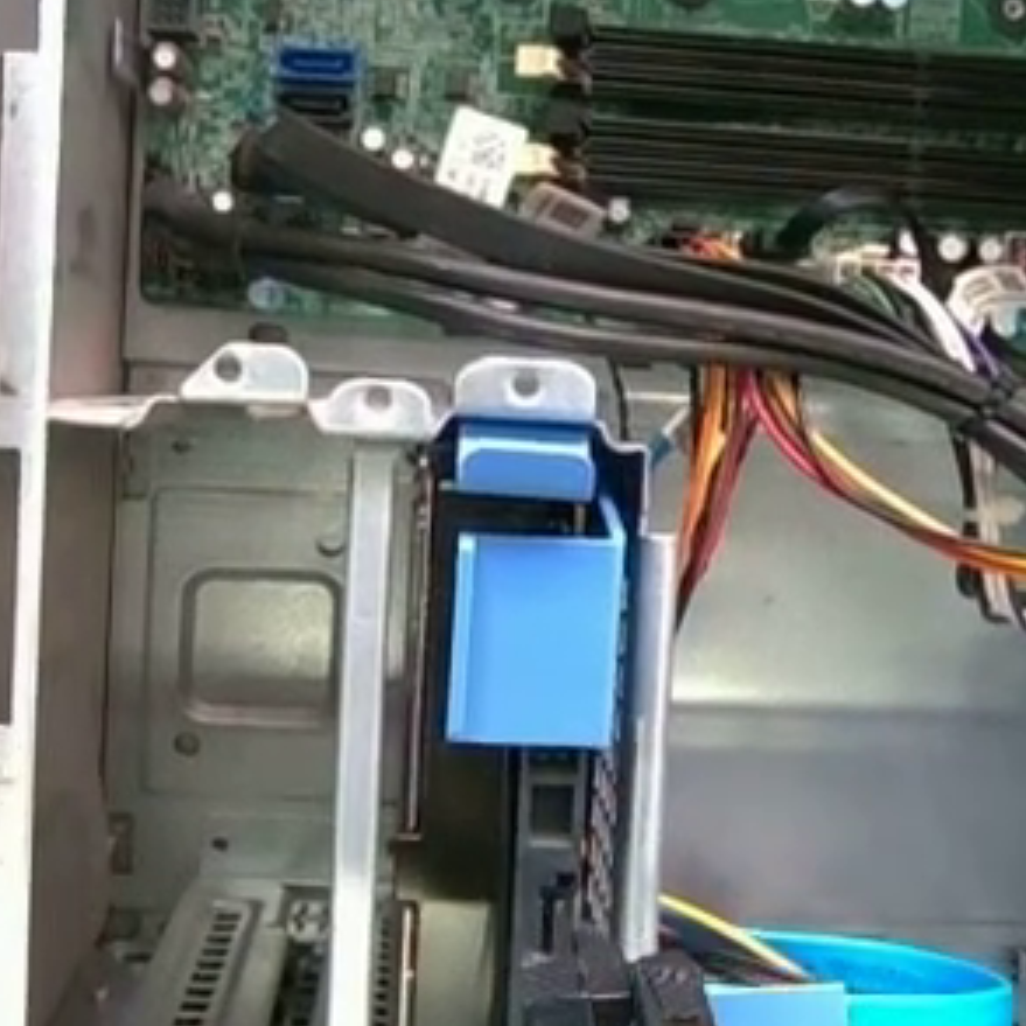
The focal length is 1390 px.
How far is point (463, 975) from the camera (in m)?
0.179
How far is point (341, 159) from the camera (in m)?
0.245
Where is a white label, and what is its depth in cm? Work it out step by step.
Pixel: (484, 145)
Edge pixels: (465, 196), (494, 116)
Size in pixels = sqrt((494 - 465)**2 + (196 - 116)**2) = 85 px
True size ~ 1.4 cm
Depth = focal length * true size / size in pixels = 1390 * 1.4 / 85 = 22.9 cm
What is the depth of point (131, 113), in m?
0.298
